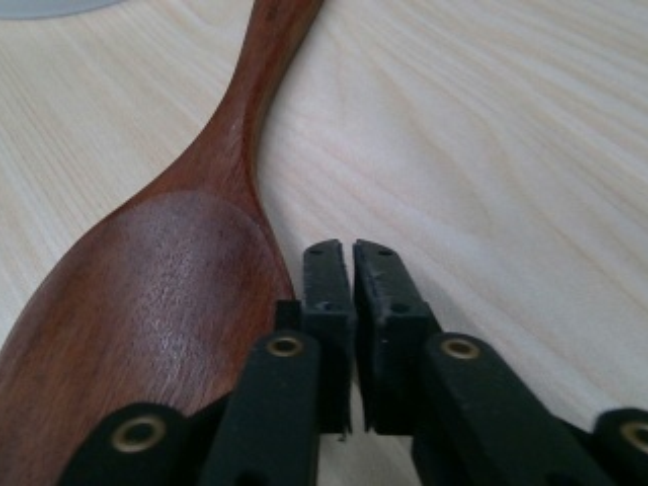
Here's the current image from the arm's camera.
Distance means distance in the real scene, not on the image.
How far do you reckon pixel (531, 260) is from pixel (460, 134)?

4.4 centimeters

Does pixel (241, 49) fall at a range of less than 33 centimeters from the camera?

yes

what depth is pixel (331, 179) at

13.6 centimeters

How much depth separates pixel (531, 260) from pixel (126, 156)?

2.5 centimeters

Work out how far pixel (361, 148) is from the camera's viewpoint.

14.0 centimeters

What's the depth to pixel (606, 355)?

11.0 centimeters

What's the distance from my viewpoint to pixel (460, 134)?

13.9 centimeters

